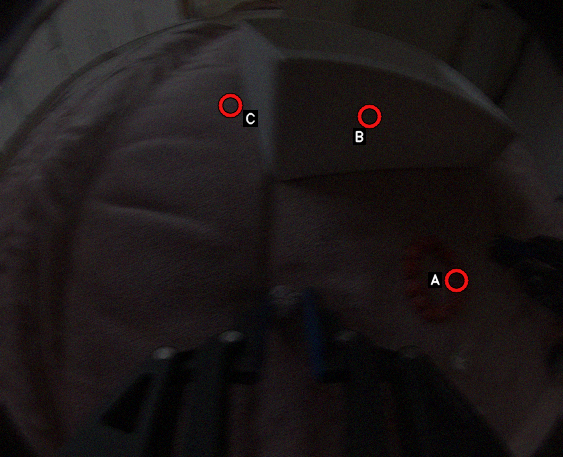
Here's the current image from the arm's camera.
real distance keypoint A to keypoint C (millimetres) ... 269
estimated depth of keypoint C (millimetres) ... 184
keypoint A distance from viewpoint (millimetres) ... 139
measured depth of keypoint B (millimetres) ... 107
